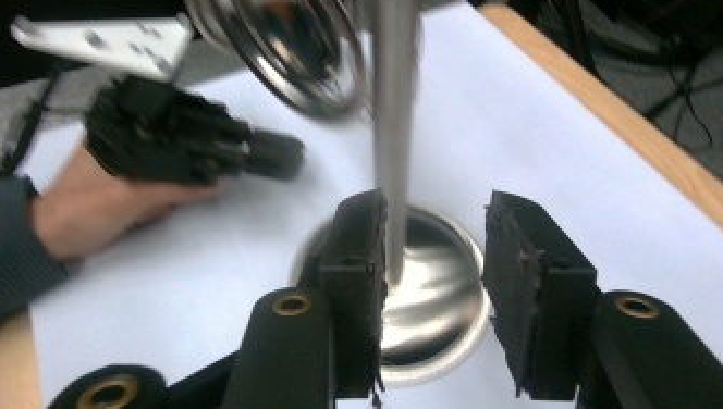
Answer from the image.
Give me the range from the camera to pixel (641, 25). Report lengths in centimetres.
146.2
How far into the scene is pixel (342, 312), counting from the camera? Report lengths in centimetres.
7.5
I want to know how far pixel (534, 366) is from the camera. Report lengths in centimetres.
7.7
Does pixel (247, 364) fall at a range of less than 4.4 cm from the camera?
no
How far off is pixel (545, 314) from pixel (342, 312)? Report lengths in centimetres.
3.2
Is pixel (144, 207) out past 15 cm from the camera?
yes
